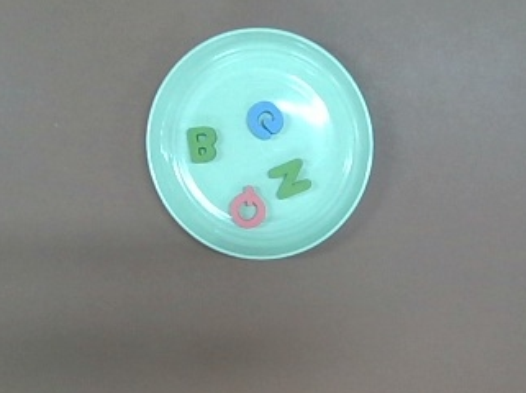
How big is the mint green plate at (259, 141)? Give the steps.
Real size: about 19.7 cm
Opposite edges: (259, 30), (259, 257)
Size in pixels = 257 - 30 = 227 px
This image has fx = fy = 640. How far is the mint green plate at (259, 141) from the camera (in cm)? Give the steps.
Depth = focal length * real size / size in pixels = 640 * 19.7 / 227 = 55.5 cm
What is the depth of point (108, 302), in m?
0.612
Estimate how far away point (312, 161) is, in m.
0.579
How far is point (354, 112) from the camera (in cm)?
55.9
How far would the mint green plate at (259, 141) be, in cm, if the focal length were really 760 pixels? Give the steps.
Depth = focal length * real size / size in pixels = 760 * 19.7 / 227 = 66.0 cm
